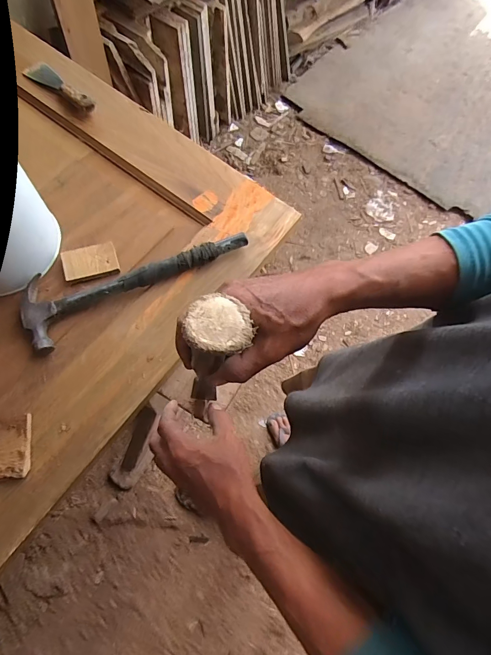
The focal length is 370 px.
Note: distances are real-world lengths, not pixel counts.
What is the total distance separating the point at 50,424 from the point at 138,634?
939 millimetres

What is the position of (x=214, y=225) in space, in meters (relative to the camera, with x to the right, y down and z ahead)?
(-0.051, -0.166, 0.596)

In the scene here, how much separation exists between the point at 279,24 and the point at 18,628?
2.459m

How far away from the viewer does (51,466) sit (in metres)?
0.457

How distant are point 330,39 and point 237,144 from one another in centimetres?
94.4

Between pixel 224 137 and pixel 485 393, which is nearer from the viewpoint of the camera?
pixel 485 393

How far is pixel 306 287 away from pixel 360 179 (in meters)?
1.694

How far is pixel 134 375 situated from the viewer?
1.656 ft

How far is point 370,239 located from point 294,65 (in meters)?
1.190

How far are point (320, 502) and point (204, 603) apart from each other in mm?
971

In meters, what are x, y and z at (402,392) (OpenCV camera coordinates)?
(0.126, 0.052, 0.294)

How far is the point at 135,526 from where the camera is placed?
1.127 m

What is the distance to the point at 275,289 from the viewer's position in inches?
12.30

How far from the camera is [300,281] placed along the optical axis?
1.058 feet

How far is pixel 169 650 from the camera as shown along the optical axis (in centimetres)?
102.9

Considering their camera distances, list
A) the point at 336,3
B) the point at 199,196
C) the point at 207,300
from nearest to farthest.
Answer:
the point at 207,300 < the point at 199,196 < the point at 336,3

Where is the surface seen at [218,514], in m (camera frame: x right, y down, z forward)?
(-0.027, 0.188, 0.369)

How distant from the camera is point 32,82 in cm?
66.5

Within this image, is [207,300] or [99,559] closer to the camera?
[207,300]

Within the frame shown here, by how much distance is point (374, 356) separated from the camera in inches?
16.22

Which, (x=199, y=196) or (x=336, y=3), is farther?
(x=336, y=3)

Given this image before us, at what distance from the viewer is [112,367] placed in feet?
1.653

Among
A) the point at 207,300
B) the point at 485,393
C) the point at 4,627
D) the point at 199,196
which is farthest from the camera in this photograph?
the point at 4,627
